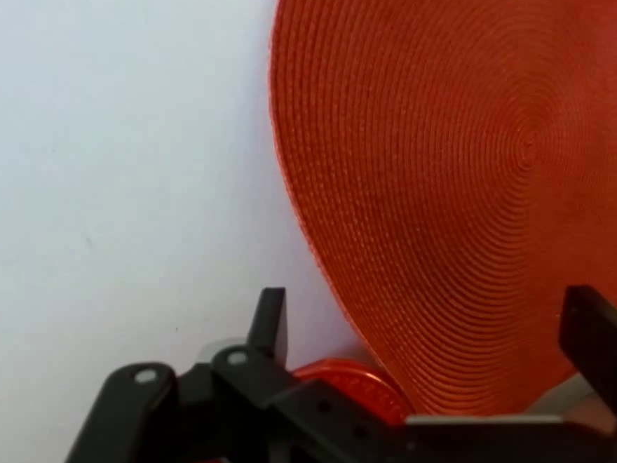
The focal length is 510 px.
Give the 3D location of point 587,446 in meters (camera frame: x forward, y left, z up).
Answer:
(0.087, -0.049, -0.037)

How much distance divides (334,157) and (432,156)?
0.066m

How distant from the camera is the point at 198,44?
0.200 metres

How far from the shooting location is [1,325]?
0.180 m

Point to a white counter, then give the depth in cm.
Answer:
(90, 160), 18.6 cm

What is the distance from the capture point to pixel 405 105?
0.840 feet

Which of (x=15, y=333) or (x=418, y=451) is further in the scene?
(x=15, y=333)

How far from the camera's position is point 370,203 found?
25.1 centimetres

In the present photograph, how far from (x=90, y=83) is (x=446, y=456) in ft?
0.546

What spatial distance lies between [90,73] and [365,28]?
0.121 meters

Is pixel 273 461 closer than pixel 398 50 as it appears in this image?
Yes

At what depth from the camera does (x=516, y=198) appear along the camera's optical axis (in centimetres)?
31.9

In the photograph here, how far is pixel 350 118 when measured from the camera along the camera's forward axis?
0.783 feet

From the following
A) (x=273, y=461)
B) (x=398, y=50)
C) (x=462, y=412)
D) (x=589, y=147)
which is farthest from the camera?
(x=589, y=147)

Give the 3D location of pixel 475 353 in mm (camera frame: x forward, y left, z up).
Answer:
(318, -105, -77)

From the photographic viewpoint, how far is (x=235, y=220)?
220 millimetres

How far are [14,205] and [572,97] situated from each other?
32.5 centimetres

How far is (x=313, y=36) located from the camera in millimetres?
221
